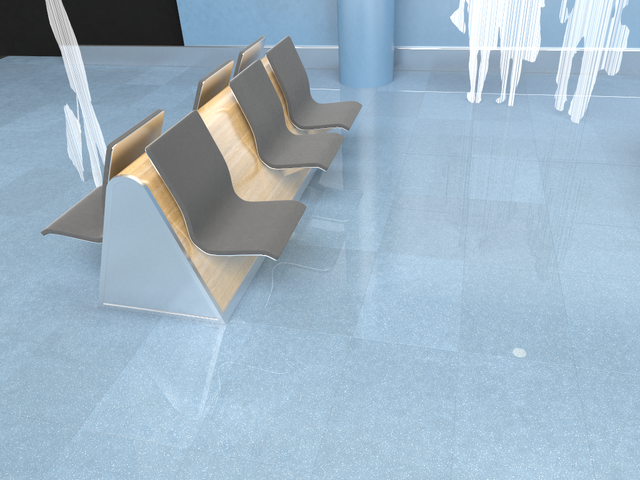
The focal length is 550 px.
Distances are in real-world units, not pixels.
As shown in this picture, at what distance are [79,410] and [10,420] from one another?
0.91ft

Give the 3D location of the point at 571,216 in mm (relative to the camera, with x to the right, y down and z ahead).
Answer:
(1567, -146, 3453)

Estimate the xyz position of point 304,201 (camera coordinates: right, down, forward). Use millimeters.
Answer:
(-109, -263, 3798)

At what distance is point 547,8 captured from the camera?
5.66 m

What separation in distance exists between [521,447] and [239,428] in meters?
1.09

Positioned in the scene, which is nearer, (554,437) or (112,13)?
(554,437)

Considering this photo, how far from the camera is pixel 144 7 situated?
7072 millimetres

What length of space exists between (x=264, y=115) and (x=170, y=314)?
1.37 metres

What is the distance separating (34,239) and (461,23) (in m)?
3.92

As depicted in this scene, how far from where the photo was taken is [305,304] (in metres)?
2.86

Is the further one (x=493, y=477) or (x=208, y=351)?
(x=208, y=351)

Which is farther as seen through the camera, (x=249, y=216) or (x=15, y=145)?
(x=15, y=145)

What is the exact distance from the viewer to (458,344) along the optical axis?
2.56 metres

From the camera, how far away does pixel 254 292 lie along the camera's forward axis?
2.97 meters

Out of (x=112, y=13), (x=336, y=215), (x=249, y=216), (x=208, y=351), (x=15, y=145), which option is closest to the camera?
(x=208, y=351)

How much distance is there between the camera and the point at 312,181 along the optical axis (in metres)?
4.05

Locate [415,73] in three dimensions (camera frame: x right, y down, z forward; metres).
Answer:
(1.07, -1.86, 6.20)

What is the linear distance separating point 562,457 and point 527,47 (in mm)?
3873

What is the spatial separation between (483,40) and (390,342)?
3480 millimetres

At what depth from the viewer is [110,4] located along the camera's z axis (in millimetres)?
7160

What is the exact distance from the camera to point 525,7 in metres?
4.70

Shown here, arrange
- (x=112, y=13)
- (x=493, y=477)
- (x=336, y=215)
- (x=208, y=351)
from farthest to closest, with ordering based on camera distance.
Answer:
(x=112, y=13)
(x=336, y=215)
(x=208, y=351)
(x=493, y=477)

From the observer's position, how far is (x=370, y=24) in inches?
216
